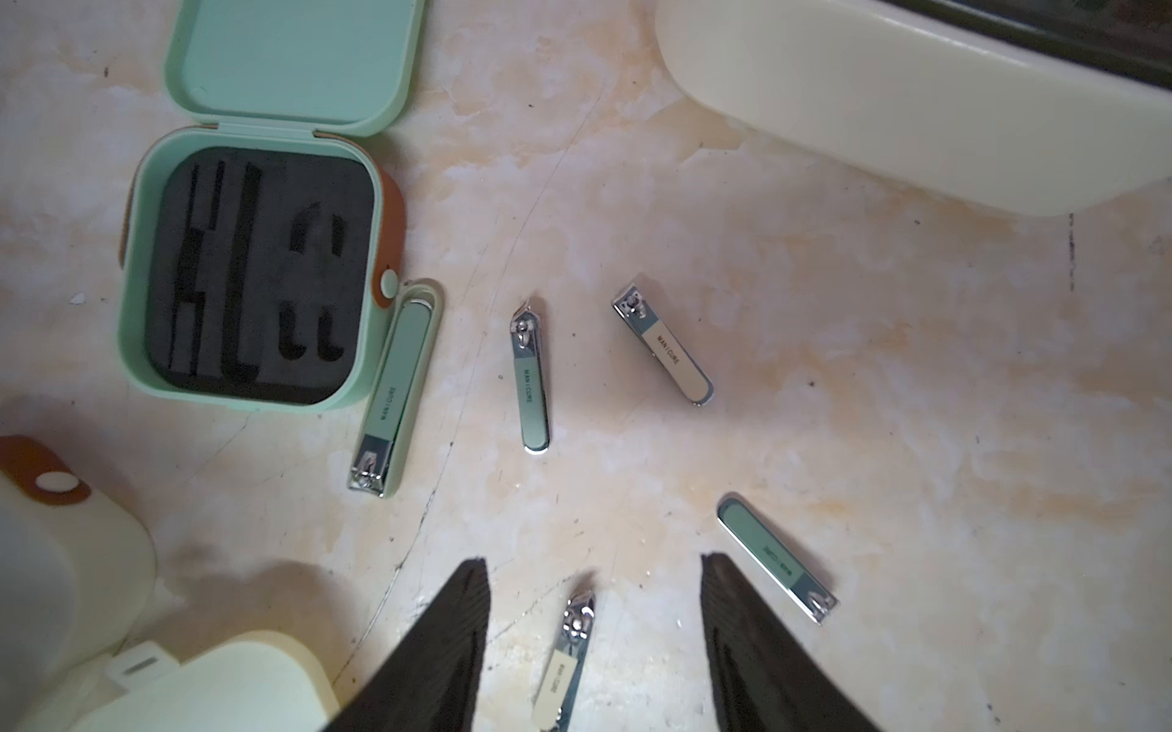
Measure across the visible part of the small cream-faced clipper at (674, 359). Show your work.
True size ≈ 5.9 cm
Edges: (621, 293), (707, 401)
Apparent size = sqrt((707 - 621)^2 + (401 - 293)^2) = 138 px
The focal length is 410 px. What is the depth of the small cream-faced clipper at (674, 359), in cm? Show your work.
Distance from the camera = focal length * true size / apparent size = 410 * 5.9 / 138 = 17.5 cm
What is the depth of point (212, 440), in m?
0.189
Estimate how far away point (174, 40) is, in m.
0.193
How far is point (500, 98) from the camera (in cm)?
19.6
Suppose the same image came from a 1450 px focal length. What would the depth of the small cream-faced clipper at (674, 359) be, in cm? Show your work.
Distance from the camera = focal length * true size / apparent size = 1450 * 5.9 / 138 = 62.0 cm
